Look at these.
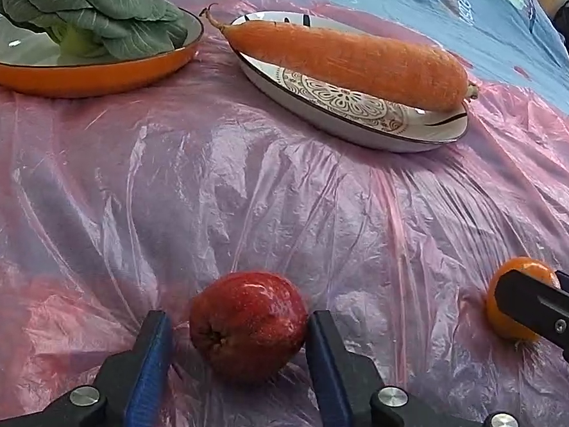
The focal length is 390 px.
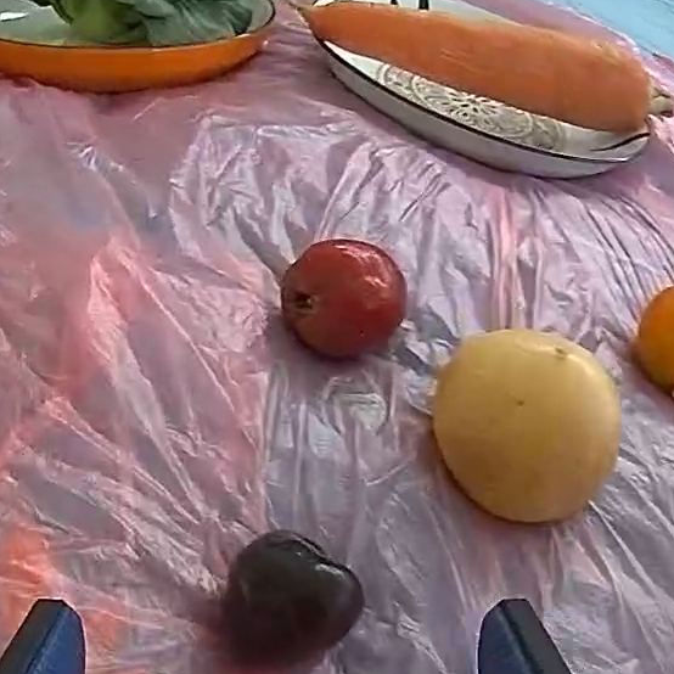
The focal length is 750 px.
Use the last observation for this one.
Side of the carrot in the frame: right.
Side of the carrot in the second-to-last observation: right.
